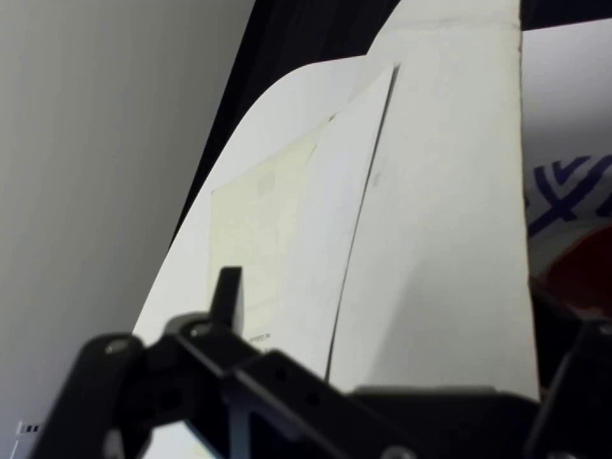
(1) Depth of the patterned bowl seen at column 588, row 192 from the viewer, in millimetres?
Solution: I'd say 218mm.
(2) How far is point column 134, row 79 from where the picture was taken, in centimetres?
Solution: Its depth is about 210.5cm.
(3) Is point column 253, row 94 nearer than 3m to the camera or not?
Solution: yep
